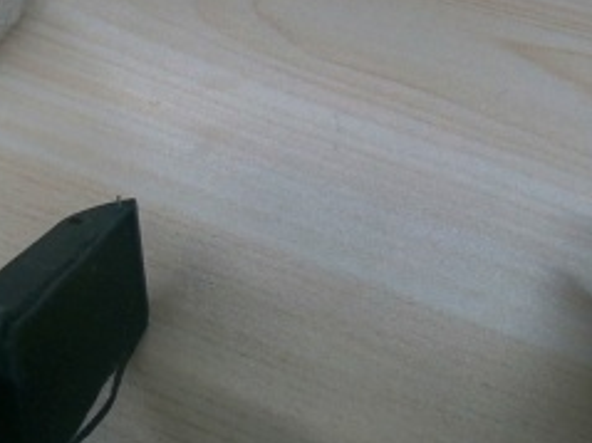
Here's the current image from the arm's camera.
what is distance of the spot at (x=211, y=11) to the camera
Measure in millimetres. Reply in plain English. The spot at (x=211, y=11) is at a depth of 136 mm.
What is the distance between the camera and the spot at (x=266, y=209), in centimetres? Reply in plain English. From the lens, the spot at (x=266, y=209) is about 11.1 cm away.
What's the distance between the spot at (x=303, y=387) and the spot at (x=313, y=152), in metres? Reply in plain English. The actual distance between the spot at (x=303, y=387) and the spot at (x=313, y=152) is close to 0.048 m.
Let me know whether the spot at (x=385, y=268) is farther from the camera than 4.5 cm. yep
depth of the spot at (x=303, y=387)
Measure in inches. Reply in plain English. The spot at (x=303, y=387) sits 3.8 in from the camera.
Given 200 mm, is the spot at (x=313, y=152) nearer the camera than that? yep
